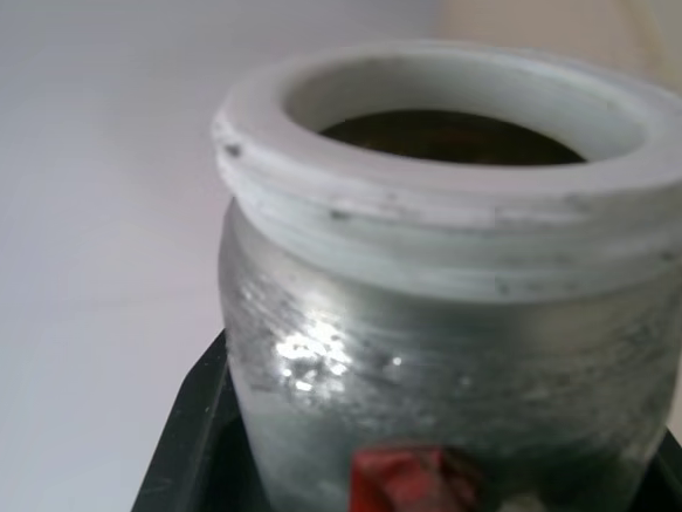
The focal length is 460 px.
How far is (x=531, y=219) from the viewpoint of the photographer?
0.227 feet

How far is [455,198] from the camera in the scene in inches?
2.85

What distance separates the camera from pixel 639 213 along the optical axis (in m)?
0.086

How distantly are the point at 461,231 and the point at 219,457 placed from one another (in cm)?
4.7

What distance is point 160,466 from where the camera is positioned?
5.7 cm

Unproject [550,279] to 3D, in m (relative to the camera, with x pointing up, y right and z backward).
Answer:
(-0.004, 0.032, -0.070)

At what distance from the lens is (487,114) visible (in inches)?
2.69

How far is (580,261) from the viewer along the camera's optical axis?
2.89 inches

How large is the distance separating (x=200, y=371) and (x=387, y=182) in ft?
0.135

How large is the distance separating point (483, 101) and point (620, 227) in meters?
0.037

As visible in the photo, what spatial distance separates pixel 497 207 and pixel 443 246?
0.010 m

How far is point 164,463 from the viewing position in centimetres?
5.7

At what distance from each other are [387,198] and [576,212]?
1.22 inches

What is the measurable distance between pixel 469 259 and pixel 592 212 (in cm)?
2.4

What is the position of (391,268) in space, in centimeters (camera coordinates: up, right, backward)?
(-0.2, 0.8, -7.1)

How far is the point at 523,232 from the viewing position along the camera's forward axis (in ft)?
0.226

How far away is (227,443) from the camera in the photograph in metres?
0.061

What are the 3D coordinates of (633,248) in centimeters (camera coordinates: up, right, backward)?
(0.1, 5.6, -8.7)
